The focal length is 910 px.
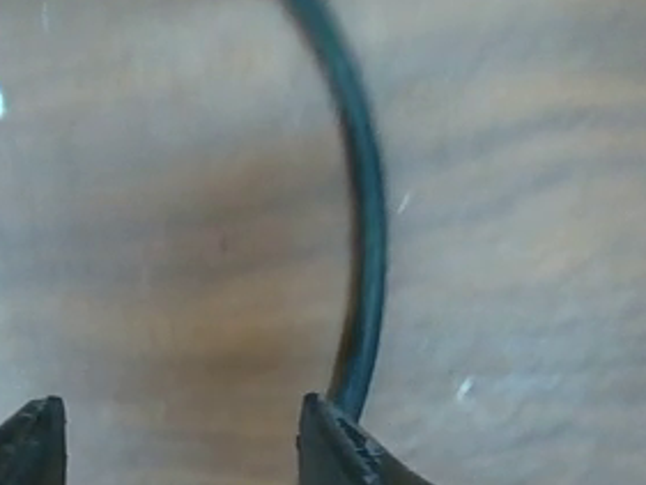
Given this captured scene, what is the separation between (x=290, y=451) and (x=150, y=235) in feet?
0.20

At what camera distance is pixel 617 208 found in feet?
0.68

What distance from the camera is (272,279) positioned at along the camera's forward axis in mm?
203

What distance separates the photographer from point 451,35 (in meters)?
0.20

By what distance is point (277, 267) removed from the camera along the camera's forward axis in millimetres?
203

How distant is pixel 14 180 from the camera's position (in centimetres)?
19.6

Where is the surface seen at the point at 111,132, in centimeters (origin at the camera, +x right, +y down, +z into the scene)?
(-4.7, -2.4, 19.7)

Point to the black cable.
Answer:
(364,185)

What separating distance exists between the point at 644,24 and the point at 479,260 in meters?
0.06

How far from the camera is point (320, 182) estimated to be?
202mm

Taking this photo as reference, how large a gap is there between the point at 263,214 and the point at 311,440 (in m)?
0.08

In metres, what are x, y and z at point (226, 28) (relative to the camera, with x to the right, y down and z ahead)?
(-0.021, -0.046, 0.196)

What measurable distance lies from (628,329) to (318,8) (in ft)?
0.32

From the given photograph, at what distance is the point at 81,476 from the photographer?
20.5 cm

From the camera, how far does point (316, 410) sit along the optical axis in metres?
0.14
